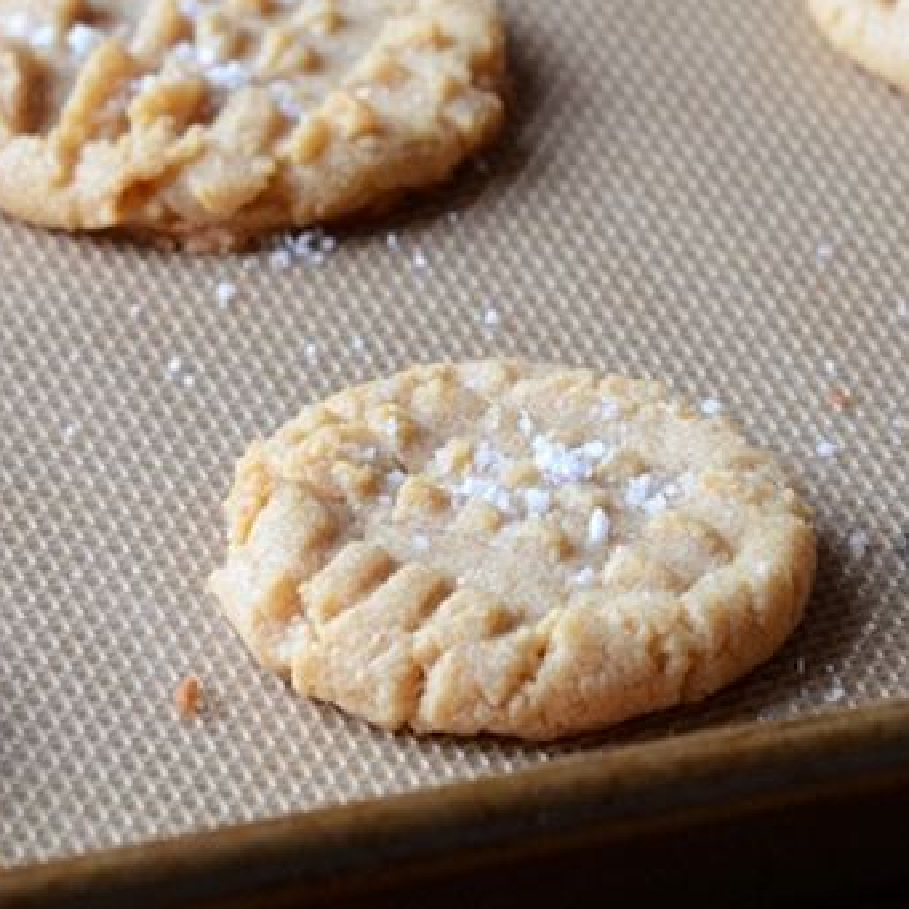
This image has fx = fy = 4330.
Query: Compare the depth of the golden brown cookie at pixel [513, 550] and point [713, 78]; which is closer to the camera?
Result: golden brown cookie at pixel [513, 550]
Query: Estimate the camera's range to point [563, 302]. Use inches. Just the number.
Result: 20.8
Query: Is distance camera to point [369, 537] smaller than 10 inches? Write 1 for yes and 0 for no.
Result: 0
